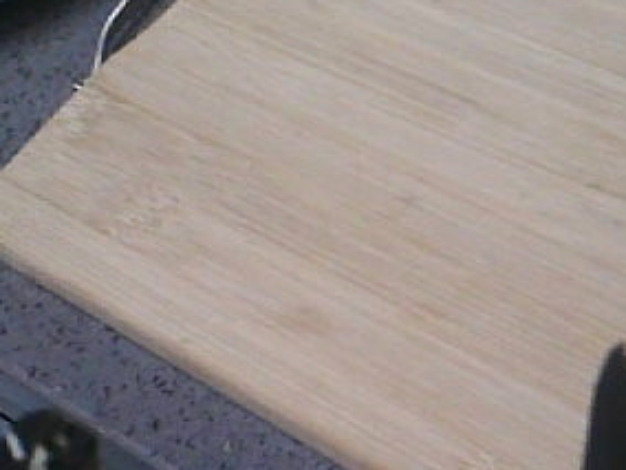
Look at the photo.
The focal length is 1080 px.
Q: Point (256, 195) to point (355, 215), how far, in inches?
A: Around 1.3 inches.
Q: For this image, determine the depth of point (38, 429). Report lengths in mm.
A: Around 108 millimeters.
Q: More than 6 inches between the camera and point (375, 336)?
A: Yes.
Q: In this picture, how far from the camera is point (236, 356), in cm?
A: Around 31.4 centimeters.
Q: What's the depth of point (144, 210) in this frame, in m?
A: Around 0.344 meters.
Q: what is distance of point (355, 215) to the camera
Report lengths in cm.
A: Around 33.4 centimeters.
